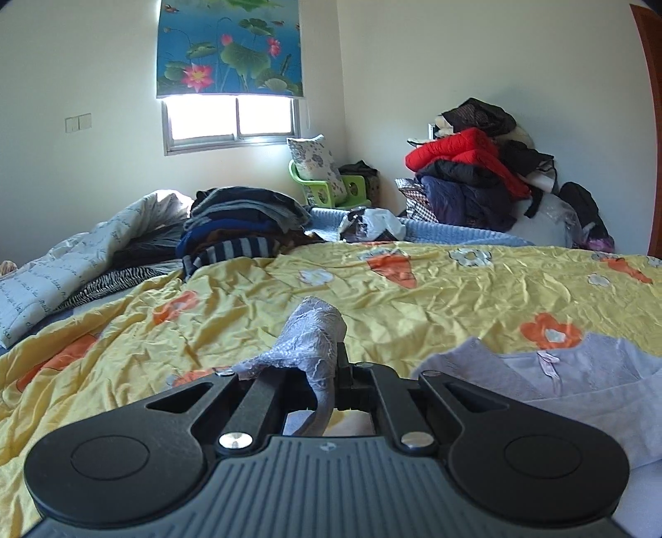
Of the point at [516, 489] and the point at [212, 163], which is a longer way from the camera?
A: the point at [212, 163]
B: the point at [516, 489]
A: the point at [212, 163]
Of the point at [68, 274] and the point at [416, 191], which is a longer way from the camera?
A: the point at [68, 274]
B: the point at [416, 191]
B: the point at [416, 191]
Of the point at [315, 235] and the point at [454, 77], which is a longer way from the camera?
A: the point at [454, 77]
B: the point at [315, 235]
A: the point at [454, 77]
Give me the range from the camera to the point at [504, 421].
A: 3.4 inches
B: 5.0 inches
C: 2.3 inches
C: 2.3 inches
